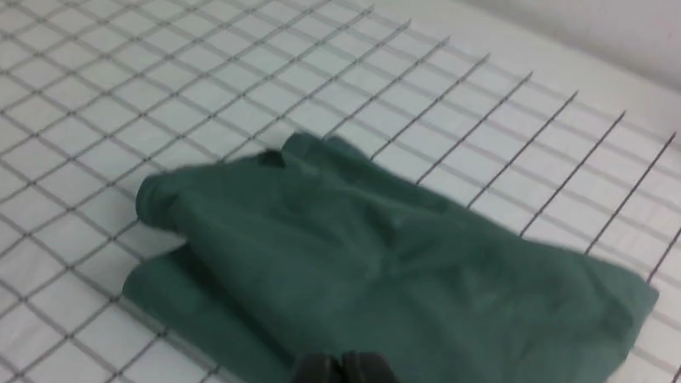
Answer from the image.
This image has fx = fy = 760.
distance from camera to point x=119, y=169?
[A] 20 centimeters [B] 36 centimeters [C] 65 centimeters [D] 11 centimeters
C
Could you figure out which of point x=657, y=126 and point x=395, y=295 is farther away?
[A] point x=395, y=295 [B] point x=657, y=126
B
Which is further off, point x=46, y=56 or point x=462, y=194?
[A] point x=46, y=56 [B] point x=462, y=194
A
